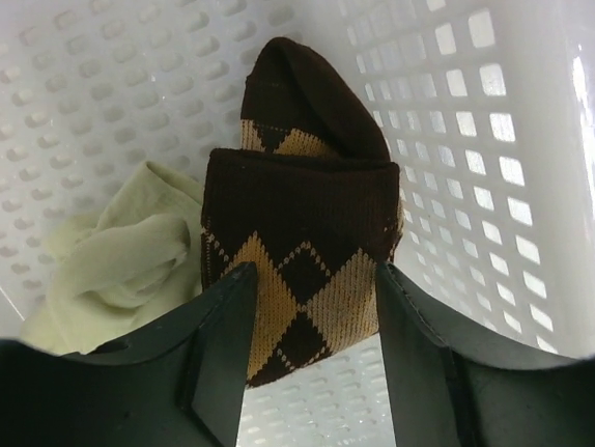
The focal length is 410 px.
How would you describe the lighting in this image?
Somewhat dim and uneven

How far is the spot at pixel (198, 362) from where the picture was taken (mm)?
Approx. 80 millimeters.

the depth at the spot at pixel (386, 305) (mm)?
Approx. 126 millimeters.

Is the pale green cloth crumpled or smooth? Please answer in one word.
Crumpled

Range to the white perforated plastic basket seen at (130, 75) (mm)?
Approx. 166 millimeters.

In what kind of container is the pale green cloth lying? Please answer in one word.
Basket

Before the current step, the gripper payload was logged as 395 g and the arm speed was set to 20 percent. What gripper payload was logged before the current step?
The logged gripper payload was 395 g.

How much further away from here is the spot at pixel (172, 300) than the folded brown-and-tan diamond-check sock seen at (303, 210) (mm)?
Approx. 34 millimeters.

